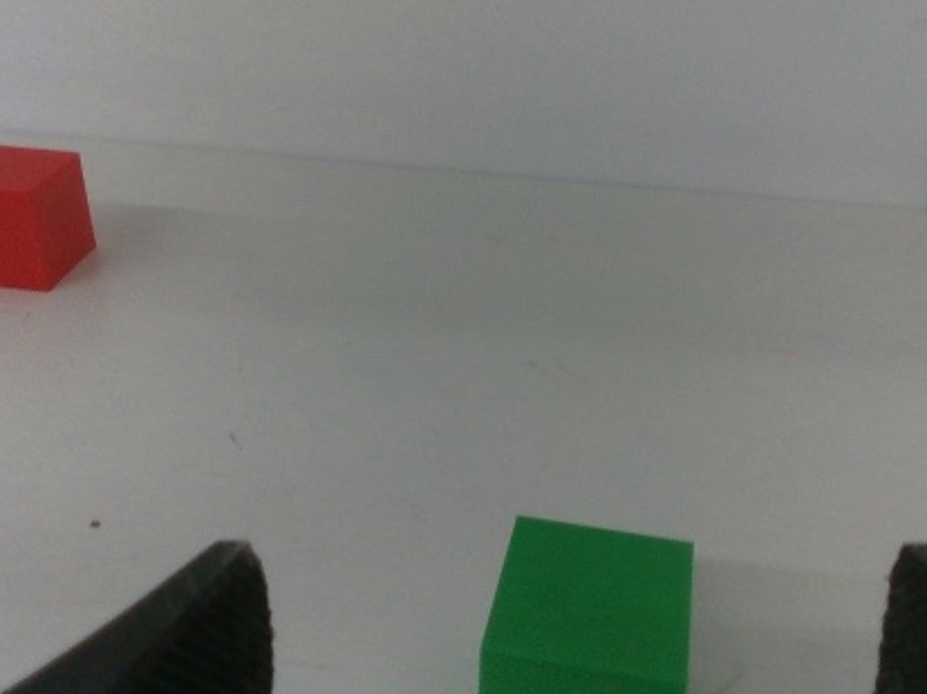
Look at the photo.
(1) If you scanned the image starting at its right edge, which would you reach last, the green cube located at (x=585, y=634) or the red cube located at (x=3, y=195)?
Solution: the red cube
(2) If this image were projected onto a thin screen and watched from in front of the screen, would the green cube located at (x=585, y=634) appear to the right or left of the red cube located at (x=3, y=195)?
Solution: right
